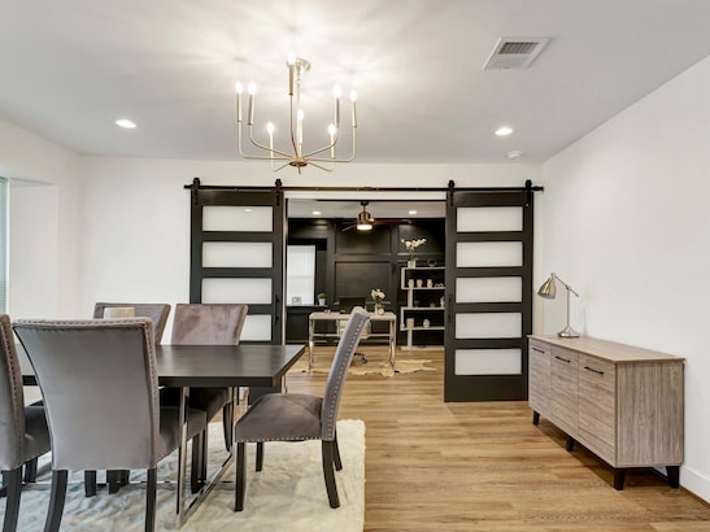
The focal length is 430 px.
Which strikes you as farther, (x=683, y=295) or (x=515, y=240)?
(x=515, y=240)

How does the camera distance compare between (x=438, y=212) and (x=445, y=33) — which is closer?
(x=445, y=33)

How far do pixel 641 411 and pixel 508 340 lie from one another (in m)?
2.08

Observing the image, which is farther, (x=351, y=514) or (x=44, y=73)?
(x=44, y=73)

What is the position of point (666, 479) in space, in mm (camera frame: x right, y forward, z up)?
(1989, 2622, -1363)

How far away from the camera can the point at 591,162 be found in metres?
3.60

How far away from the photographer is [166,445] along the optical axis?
84.2 inches

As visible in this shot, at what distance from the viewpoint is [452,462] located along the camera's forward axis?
116 inches

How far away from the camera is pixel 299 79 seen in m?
2.51

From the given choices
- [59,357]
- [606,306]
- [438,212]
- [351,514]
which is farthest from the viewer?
[438,212]

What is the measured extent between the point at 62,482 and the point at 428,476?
1.98 m

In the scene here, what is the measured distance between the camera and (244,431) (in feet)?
7.65

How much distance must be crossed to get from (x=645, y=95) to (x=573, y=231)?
1348 millimetres

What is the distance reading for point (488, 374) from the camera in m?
4.56

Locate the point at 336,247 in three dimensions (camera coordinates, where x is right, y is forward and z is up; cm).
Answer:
(-35, 859, 38)

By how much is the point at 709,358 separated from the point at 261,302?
3.86m

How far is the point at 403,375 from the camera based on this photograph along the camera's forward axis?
5.77 m

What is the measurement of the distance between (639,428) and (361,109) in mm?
2810

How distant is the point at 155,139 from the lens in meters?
3.99

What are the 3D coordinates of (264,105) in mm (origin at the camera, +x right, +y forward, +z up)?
(-655, 3143, 1164)

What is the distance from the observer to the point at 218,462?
302cm

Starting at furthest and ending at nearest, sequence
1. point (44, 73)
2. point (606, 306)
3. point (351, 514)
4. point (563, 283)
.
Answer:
point (563, 283)
point (606, 306)
point (44, 73)
point (351, 514)

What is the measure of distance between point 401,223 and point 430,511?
635 cm
